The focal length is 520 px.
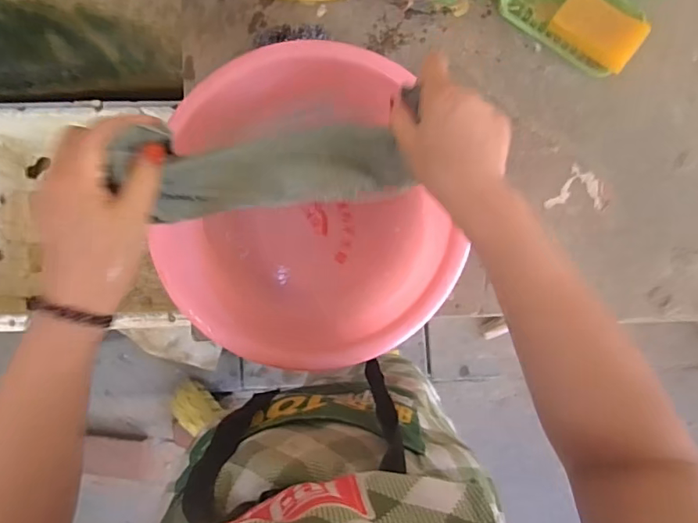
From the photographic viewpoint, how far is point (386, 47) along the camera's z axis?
2.247 ft

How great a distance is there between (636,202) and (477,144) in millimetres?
362

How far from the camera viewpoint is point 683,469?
1.033 ft

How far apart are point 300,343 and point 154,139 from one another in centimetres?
27.7

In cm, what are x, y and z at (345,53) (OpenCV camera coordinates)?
(-0.4, -23.1, 57.5)

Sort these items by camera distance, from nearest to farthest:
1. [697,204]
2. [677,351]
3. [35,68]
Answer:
[697,204] → [35,68] → [677,351]

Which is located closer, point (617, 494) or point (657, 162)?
point (617, 494)

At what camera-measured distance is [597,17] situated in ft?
2.101

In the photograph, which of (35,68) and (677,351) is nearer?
(35,68)

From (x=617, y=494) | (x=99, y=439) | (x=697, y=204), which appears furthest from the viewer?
(x=99, y=439)

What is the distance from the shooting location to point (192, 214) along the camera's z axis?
44.6 cm

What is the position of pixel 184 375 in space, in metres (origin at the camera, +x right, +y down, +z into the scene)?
(-0.468, 0.325, 1.472)

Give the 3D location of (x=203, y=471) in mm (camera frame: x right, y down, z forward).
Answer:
(-121, 175, 431)

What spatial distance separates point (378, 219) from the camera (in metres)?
0.651

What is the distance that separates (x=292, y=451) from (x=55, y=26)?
0.843 metres

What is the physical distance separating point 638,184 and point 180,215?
0.553 metres

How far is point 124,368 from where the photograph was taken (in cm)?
146.6

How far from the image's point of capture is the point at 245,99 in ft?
1.864

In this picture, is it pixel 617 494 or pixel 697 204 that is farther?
pixel 697 204

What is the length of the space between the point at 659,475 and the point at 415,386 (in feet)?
1.118

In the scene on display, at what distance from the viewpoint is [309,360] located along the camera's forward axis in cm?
56.8

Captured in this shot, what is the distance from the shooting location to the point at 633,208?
0.649 meters

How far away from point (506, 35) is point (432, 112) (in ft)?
1.093
